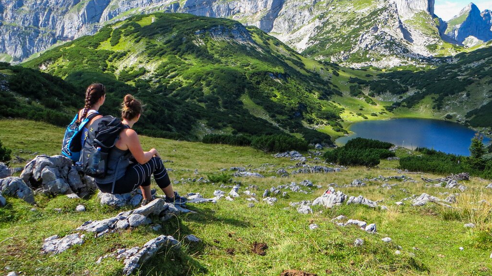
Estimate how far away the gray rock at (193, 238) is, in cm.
569.1
